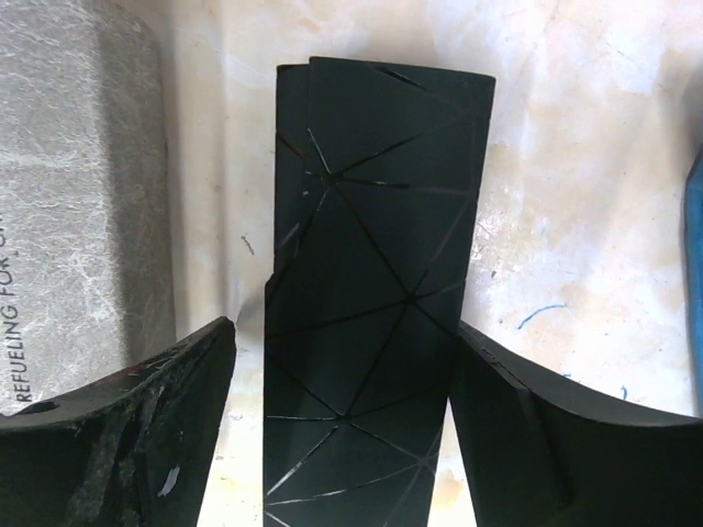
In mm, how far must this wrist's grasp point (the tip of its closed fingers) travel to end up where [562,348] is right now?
80

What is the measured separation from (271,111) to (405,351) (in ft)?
0.272

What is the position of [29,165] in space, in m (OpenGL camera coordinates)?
(-0.080, 0.025, -0.105)

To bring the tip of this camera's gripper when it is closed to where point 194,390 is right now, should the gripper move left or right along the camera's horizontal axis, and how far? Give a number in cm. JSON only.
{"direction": "left", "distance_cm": 3.6}

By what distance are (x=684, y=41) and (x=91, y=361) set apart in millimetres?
194

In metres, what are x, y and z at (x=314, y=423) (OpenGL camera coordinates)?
(-0.011, -0.045, -0.123)

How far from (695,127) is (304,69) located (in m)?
0.121

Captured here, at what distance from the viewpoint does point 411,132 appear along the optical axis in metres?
0.098

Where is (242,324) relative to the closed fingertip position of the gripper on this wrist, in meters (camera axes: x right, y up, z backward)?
(-0.035, 0.000, -0.005)

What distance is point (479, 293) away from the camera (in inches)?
5.84

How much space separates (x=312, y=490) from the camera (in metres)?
0.130

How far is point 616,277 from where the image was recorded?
14.5 centimetres

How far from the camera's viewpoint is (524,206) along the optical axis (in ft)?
0.457

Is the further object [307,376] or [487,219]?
[487,219]

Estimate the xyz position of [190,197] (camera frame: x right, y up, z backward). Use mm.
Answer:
(-53, 23, -141)

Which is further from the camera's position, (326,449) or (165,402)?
(326,449)

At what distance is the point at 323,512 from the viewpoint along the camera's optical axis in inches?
5.21

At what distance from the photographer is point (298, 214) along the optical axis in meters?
0.106

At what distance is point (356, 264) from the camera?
4.32 inches

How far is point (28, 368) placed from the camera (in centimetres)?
12.3

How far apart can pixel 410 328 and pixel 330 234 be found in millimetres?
34

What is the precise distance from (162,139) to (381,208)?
2.92 inches

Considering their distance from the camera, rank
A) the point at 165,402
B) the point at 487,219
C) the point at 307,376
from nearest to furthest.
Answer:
the point at 165,402
the point at 307,376
the point at 487,219

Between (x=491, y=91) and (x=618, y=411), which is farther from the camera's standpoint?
(x=491, y=91)

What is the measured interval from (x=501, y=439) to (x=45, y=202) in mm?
124

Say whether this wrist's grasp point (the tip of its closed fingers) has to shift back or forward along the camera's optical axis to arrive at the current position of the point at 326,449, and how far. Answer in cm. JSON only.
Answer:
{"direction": "back", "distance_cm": 2.3}

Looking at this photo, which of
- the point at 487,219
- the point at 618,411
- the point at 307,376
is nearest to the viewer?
the point at 618,411
